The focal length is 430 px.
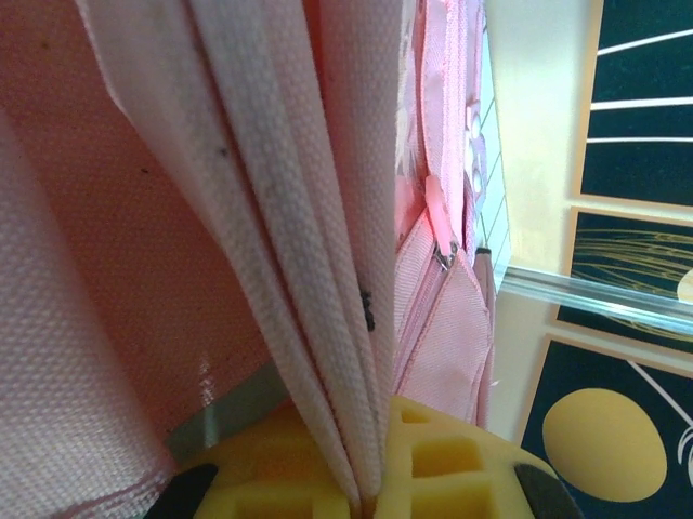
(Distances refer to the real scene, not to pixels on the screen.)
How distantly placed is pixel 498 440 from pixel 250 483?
0.040 m

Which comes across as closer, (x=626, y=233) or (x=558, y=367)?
(x=626, y=233)

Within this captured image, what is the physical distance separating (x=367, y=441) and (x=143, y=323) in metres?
0.040

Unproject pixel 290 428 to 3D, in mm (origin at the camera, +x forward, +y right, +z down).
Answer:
(75, -9, 29)

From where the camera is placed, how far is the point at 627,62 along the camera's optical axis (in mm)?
448

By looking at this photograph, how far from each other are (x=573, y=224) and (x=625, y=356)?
10.95 inches

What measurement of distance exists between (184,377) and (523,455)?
0.057 metres

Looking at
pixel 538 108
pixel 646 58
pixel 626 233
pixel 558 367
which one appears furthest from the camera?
pixel 558 367

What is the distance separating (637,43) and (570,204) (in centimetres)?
27.7

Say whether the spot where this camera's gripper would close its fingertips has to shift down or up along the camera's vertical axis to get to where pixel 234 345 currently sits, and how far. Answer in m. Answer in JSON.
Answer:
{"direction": "up", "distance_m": 0.019}

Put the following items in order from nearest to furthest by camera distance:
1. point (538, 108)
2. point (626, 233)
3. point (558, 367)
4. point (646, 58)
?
point (646, 58) → point (538, 108) → point (626, 233) → point (558, 367)

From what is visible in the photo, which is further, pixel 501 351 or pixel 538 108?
pixel 501 351

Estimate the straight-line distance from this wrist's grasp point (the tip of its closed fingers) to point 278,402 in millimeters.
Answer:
21

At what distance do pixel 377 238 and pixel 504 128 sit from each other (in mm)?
591

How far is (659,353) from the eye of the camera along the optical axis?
0.755 m

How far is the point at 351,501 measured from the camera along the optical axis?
61 mm

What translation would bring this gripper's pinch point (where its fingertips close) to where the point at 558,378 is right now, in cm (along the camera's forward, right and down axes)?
(69.1, 39.3, 18.2)

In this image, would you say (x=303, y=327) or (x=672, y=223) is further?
(x=672, y=223)

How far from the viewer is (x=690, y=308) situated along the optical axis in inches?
29.73

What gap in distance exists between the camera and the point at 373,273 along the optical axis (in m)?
0.070

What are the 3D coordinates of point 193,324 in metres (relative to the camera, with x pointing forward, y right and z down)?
(0.073, -0.026, 0.011)

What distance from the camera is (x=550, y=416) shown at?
2.480ft

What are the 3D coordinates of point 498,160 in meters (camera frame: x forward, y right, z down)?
(0.630, 0.227, -0.150)

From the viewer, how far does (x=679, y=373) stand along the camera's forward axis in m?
0.730

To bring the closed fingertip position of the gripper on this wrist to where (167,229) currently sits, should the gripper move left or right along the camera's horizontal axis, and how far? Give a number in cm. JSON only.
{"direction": "left", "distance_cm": 2.9}

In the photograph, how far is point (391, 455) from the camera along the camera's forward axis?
68 mm

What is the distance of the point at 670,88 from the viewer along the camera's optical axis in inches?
17.81
